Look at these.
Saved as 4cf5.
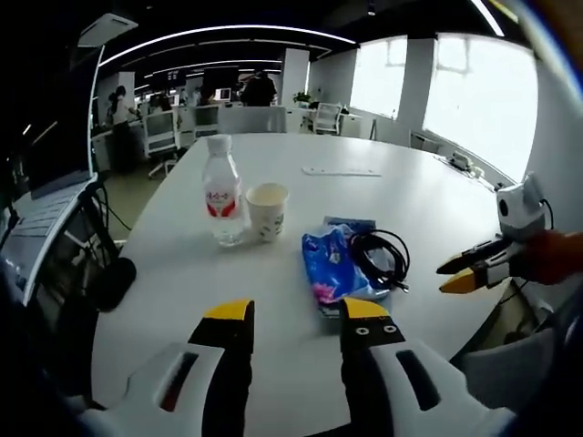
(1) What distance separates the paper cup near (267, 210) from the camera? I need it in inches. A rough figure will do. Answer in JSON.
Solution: {"result_in": 11}
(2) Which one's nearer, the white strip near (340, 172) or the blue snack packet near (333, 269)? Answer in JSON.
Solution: {"result": "blue snack packet"}
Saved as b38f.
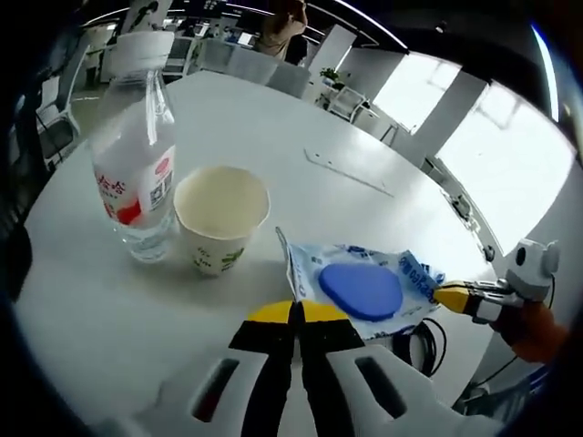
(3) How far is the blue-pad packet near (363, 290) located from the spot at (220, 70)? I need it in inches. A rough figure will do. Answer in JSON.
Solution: {"result_in": 102}
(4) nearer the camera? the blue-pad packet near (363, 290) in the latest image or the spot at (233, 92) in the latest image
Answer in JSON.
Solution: {"result": "blue-pad packet near (363, 290) in the latest image"}
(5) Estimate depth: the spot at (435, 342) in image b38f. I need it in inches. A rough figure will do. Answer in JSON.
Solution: {"result_in": 8}
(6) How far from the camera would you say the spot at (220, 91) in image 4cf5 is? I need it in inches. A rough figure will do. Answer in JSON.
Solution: {"result_in": 99}
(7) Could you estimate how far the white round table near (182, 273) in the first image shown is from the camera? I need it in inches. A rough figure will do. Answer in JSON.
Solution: {"result_in": 10}
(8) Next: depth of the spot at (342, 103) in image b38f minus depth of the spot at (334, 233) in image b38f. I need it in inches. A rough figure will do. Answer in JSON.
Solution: {"result_in": 96}
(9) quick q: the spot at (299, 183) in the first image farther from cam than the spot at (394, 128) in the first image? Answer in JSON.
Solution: {"result": false}
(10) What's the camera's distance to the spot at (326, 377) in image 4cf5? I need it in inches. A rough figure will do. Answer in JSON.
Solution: {"result_in": 6}
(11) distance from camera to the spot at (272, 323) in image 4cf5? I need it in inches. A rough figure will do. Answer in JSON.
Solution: {"result_in": 8}
